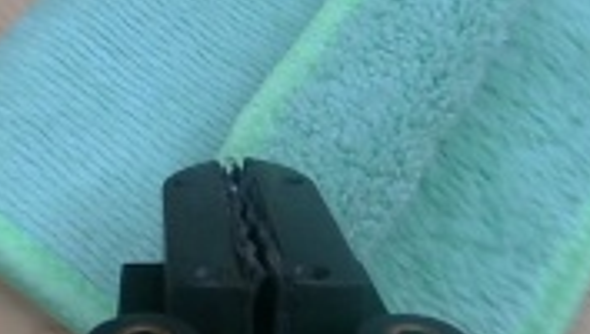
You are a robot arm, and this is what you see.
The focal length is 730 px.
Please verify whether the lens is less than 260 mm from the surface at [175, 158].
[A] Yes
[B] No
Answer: A
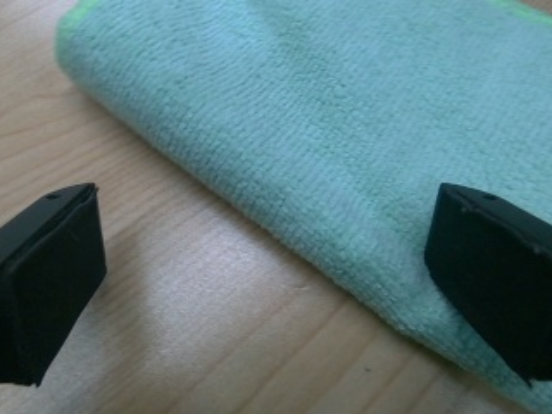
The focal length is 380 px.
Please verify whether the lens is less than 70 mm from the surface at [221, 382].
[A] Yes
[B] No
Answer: B
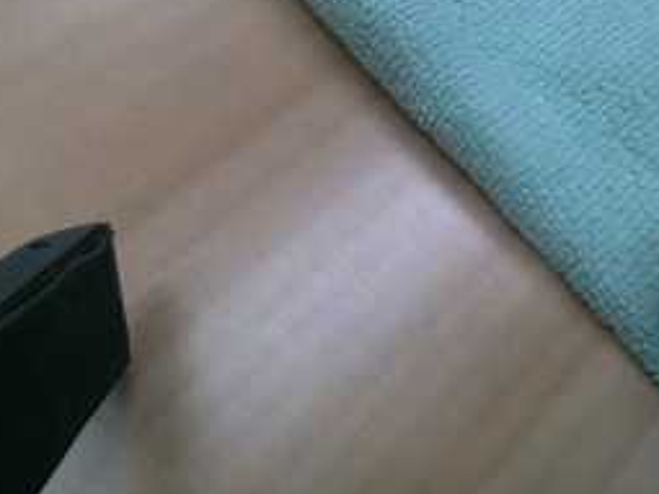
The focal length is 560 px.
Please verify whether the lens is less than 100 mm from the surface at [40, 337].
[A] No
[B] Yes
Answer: B
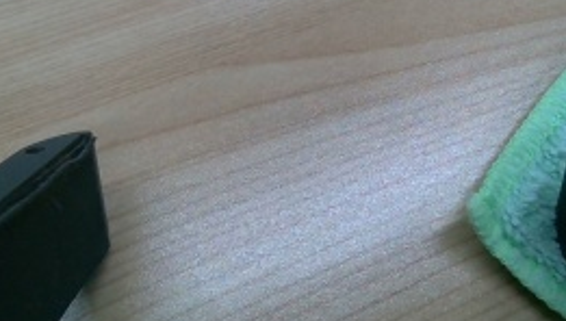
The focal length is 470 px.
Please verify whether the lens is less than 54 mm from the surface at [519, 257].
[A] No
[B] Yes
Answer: A
